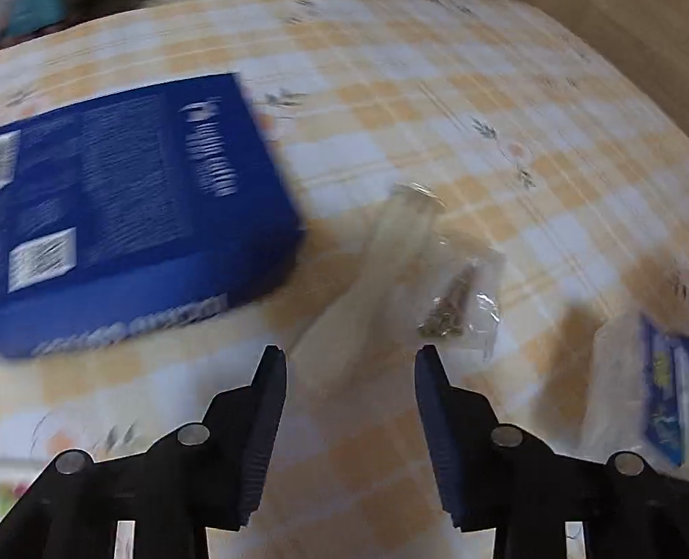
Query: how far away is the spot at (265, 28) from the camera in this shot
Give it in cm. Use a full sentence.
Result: In camera coordinates, the spot at (265, 28) has a depth of 31.3 cm.
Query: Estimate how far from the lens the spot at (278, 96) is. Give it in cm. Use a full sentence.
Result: From the viewpoint of this photo, the spot at (278, 96) is 26.4 cm away.
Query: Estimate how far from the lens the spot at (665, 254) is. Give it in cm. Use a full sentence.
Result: The spot at (665, 254) is at a depth of 25.9 cm.
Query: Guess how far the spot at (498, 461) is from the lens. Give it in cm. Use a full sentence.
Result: The spot at (498, 461) lies at roughly 7.4 cm from the camera.
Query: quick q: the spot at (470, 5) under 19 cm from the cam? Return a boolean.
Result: false
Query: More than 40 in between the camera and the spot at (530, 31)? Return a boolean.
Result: false
